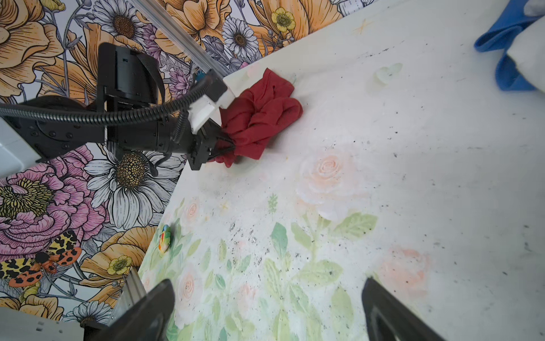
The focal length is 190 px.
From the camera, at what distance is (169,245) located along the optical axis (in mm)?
519

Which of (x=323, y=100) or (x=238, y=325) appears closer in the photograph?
(x=238, y=325)

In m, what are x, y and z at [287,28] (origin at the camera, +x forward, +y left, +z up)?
(0.509, -0.052, 0.376)

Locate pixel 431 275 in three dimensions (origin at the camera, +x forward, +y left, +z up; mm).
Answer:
(179, -155, -85)

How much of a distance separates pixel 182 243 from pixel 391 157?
47.8 centimetres

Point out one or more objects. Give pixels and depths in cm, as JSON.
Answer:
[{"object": "small colourful trinket", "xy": [164, 242], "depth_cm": 51.3}]

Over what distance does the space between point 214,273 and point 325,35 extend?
524 mm

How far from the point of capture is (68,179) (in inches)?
20.27

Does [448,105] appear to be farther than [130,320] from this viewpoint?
Yes

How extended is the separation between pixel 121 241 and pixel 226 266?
0.465 m

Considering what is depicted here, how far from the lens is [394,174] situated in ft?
0.758

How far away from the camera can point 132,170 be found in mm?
611

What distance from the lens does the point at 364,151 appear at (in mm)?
266

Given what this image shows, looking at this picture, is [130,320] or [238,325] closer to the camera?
[130,320]

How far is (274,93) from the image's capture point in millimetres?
435

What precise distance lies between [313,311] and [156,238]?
0.542 meters

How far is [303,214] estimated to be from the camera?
0.290 meters

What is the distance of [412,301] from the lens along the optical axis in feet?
0.594
